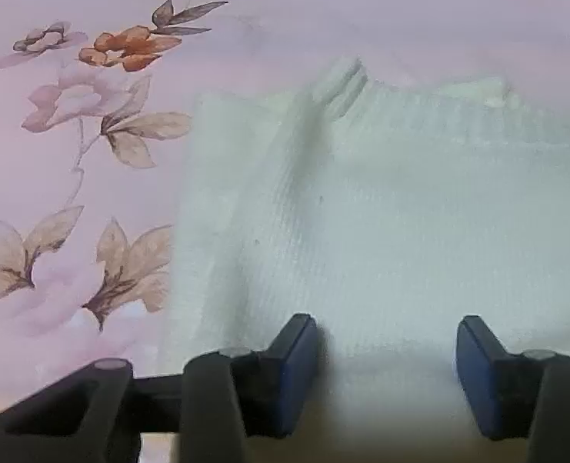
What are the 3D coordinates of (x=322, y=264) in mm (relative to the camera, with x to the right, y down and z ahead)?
(13, 11, 192)

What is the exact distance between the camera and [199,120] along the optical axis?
0.832 ft

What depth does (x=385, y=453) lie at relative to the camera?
14.4 cm

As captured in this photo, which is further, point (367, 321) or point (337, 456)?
point (367, 321)

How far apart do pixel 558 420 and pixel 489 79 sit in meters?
0.214

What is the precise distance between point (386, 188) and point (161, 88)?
0.428 ft

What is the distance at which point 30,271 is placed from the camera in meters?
0.208

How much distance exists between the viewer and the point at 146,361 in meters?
0.175

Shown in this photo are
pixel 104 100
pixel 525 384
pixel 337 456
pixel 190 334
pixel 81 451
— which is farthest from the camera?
pixel 104 100

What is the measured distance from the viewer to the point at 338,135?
23.8 centimetres

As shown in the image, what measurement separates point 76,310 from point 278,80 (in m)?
0.147

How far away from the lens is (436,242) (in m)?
0.194

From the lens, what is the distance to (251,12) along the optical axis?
325 mm

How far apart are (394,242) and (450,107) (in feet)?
0.282

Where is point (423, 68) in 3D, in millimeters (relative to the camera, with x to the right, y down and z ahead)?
(68, -82, 274)

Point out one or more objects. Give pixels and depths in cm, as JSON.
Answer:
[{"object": "white knit garment", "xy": [557, 228], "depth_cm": 19.4}]

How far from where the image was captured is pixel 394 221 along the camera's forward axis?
0.663 ft

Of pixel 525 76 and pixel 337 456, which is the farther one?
pixel 525 76
